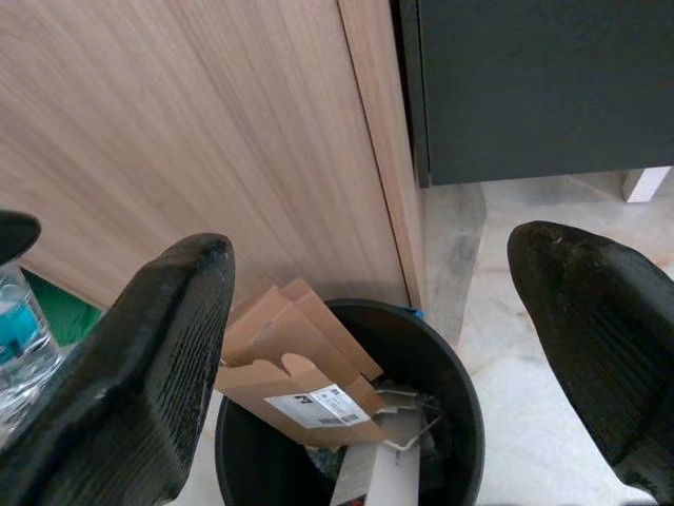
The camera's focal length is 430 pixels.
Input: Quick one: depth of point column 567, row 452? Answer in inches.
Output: 24.6 in
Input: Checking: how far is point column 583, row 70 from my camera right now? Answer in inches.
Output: 18.1 in
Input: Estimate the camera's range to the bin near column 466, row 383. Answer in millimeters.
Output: 459 mm
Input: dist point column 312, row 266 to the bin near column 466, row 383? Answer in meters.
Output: 0.236 m
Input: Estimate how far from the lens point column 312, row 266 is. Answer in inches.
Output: 22.3 in
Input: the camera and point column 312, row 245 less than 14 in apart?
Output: No
